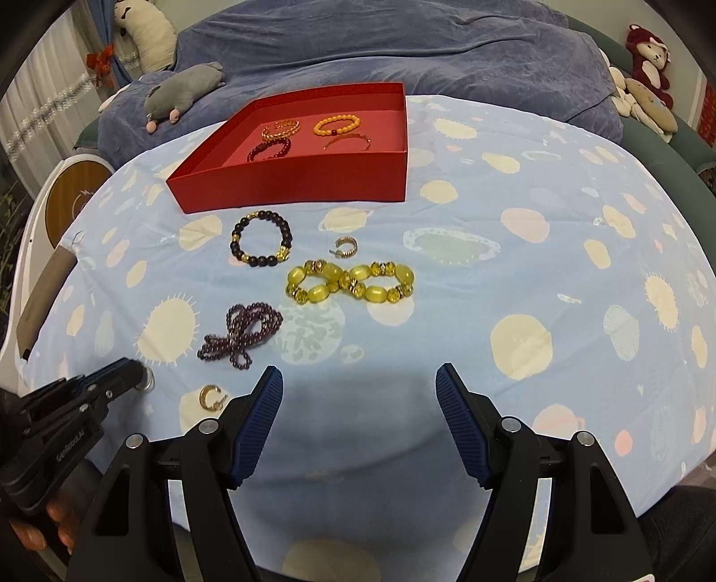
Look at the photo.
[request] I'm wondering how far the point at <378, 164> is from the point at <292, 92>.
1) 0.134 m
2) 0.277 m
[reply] 2
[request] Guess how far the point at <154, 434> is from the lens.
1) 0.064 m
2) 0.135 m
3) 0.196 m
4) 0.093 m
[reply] 2
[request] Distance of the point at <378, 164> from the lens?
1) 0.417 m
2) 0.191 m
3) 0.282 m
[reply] 2
